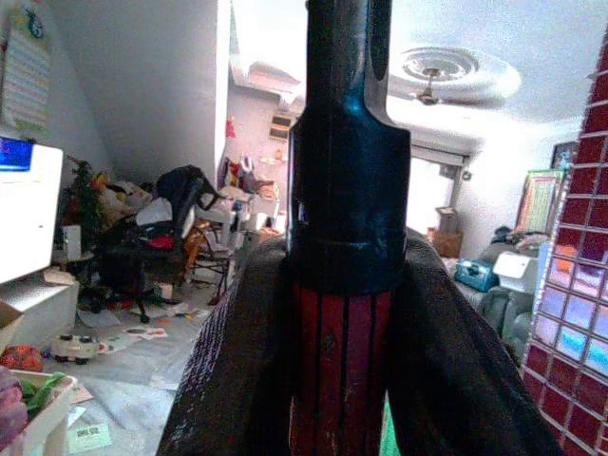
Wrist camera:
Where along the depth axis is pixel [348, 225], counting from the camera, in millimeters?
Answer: Approximately 65 millimeters
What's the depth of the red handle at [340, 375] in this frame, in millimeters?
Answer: Approximately 72 millimeters
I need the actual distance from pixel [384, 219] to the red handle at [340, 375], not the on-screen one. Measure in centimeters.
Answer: Approximately 3.0 centimeters
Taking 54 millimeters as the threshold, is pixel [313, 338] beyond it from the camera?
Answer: Yes
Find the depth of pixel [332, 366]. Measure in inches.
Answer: Approximately 2.8 inches
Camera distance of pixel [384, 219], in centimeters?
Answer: Approximately 6.5 centimeters
